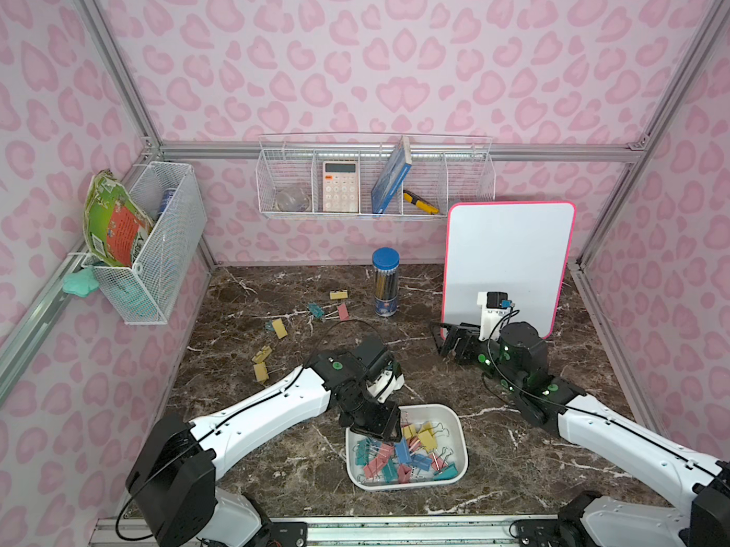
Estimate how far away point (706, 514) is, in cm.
40.4
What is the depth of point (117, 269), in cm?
69.8
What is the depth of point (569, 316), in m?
1.100
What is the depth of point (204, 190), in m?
1.069
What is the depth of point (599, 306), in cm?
117.7
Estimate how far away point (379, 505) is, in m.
0.795
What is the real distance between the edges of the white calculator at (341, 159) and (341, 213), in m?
0.130
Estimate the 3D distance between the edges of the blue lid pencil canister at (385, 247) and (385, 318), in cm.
21.7
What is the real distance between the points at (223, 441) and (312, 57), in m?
0.782
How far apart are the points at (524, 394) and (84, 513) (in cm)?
84.8
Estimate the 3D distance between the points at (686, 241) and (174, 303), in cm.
114.2
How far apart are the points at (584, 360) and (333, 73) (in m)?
0.922
